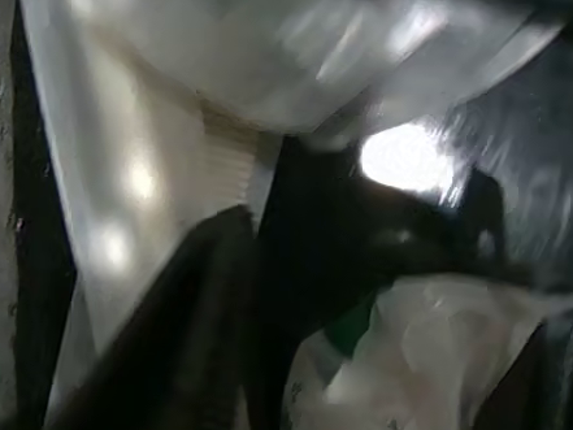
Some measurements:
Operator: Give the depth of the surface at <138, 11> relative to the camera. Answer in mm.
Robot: 170 mm
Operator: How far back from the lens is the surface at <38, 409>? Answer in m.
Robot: 0.207 m
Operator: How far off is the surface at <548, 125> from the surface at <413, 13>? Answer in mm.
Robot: 56 mm
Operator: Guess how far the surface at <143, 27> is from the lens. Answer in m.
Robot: 0.170 m
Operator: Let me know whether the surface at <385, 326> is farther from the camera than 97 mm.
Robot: yes
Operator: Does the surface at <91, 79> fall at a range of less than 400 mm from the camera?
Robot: yes
